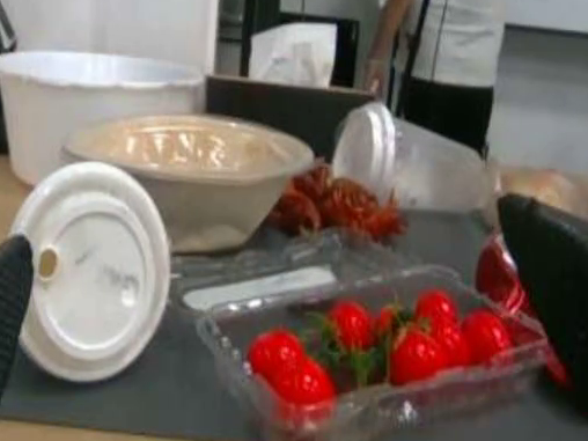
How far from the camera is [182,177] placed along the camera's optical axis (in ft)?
1.247

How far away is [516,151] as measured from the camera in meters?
3.094

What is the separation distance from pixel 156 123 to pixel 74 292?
0.245m

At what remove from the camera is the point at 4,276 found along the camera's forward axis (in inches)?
3.64

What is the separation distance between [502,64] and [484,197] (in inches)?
101.48

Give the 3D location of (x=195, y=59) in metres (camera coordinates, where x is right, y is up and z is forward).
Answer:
(-0.139, 0.169, 0.772)

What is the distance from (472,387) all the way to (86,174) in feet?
0.711

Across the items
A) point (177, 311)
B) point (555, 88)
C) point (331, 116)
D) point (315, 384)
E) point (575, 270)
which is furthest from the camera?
point (555, 88)

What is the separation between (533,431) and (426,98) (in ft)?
6.105

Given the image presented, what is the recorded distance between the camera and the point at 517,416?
0.326m

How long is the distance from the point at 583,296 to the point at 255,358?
0.678ft

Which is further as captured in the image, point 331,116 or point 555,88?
point 555,88

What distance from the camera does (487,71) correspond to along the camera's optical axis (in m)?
2.085

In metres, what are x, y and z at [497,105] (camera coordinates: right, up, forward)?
(1.033, 0.445, 3.030)

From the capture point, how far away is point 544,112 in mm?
3077

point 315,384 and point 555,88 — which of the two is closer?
point 315,384

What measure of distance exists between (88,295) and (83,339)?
0.016 m

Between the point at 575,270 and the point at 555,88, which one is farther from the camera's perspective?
the point at 555,88

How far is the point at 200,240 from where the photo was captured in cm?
43.6

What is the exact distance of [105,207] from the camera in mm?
271

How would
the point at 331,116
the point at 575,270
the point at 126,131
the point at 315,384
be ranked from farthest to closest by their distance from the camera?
1. the point at 331,116
2. the point at 126,131
3. the point at 315,384
4. the point at 575,270

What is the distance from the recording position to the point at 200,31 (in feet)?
2.513

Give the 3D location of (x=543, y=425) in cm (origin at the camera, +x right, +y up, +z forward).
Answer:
(13.1, -8.1, 32.2)
